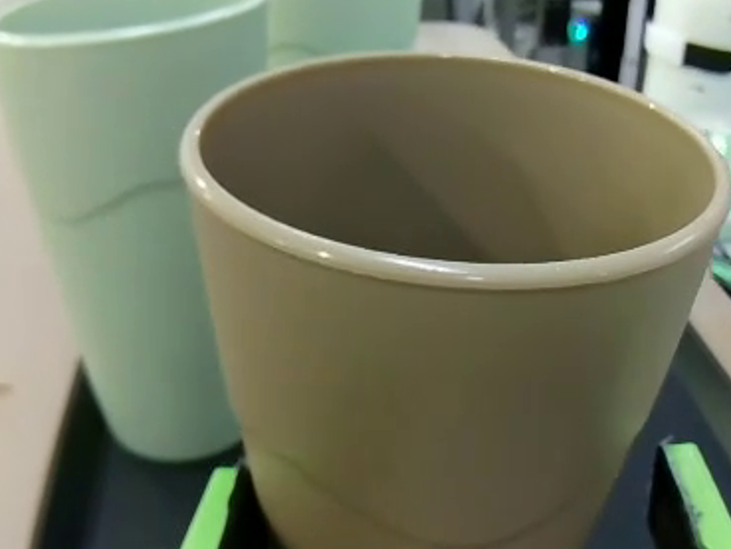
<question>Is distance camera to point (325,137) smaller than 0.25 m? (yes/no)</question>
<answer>yes</answer>
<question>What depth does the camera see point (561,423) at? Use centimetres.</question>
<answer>Close to 8.7 cm.</answer>
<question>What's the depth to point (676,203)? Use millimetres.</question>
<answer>The camera is 111 mm from point (676,203).</answer>
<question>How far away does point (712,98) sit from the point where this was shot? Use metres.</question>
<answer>Maybe 0.652 m.</answer>
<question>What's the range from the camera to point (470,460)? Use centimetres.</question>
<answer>Roughly 8.9 cm from the viewpoint.</answer>
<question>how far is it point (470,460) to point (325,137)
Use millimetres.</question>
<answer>My estimate is 72 mm.</answer>
